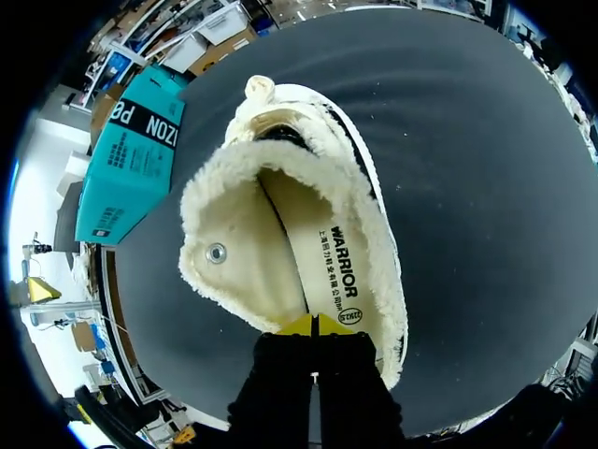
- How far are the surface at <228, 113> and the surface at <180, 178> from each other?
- Somewhere around 11.7 centimetres.
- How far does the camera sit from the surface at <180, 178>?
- Close to 23.6 centimetres.
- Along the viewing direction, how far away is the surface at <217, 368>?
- Estimated at 19.1 centimetres.
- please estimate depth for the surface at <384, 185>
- Estimated at 15.0 centimetres.
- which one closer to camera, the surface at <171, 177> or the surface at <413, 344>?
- the surface at <413, 344>
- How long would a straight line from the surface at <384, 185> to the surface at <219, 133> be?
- That's roughly 22.1 centimetres.
